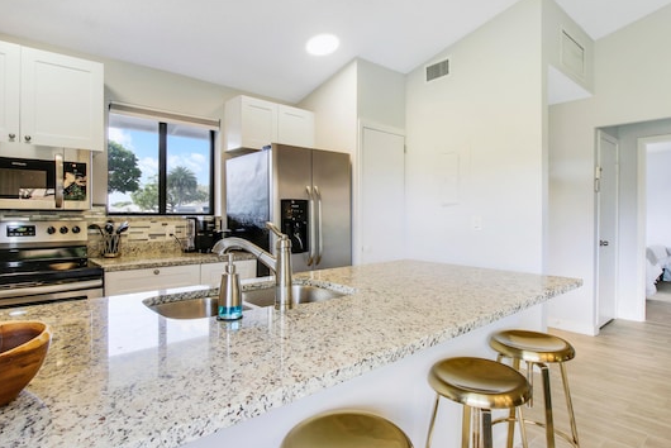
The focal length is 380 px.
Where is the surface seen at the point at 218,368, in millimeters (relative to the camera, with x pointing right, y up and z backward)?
(-238, -294, -774)

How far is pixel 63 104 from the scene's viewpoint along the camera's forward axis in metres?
2.46

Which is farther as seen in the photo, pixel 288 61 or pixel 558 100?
pixel 558 100

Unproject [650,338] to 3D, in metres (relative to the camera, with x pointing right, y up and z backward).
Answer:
(3.07, -1.12, -3.75)

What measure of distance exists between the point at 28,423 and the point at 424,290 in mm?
1275

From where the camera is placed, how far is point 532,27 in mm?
2878

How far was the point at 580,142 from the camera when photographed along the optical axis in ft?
12.9

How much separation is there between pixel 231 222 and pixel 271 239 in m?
0.72

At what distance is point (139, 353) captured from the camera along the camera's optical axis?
857 millimetres

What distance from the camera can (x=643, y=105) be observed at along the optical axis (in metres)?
3.48

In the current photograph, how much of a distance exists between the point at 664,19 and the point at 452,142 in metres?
2.09

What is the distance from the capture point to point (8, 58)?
2.27 m

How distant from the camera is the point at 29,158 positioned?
2393mm

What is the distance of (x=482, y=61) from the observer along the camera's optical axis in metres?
3.21

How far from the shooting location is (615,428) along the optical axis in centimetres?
222

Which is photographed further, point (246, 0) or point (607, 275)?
point (607, 275)

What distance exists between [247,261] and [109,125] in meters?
1.57

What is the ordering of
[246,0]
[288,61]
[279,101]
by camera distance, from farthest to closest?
[279,101] → [288,61] → [246,0]

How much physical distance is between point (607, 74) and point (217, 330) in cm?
432

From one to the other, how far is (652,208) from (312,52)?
7138mm

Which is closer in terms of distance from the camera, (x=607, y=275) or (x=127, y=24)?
(x=127, y=24)

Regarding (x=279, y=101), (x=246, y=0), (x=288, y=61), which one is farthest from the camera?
(x=279, y=101)

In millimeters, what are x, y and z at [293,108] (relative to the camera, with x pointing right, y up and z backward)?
(-399, 1087, -3572)
